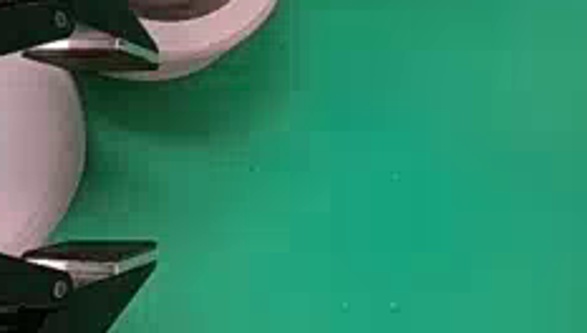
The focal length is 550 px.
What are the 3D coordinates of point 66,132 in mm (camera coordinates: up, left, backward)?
(13, 84, -220)

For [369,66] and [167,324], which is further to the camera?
[369,66]

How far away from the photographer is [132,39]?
14.7cm

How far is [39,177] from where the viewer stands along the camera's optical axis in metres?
0.22

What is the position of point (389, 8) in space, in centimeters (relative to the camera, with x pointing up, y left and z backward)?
(8.3, -5.1, -28.1)

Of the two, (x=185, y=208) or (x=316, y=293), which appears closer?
(x=185, y=208)

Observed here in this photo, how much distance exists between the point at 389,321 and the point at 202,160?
0.13 meters

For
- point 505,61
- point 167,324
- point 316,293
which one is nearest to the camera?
point 167,324

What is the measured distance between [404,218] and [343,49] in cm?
9.4

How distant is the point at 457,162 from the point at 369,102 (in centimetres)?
6.5

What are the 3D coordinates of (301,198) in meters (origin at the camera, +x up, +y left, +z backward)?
(-0.015, -0.005, -0.264)

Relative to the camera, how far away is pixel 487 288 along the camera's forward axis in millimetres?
305

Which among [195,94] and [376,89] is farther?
[376,89]

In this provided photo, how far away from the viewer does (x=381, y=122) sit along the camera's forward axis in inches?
11.00

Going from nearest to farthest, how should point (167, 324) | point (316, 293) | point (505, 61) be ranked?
1. point (167, 324)
2. point (316, 293)
3. point (505, 61)

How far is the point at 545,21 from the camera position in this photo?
1.049ft

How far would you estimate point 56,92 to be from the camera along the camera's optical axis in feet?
0.71

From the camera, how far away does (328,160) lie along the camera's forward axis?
27.0cm

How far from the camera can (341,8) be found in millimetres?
271

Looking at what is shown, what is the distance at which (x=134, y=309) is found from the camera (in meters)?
0.24

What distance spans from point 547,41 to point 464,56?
2.69 inches

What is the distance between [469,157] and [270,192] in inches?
4.66

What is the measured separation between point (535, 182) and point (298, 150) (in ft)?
0.51
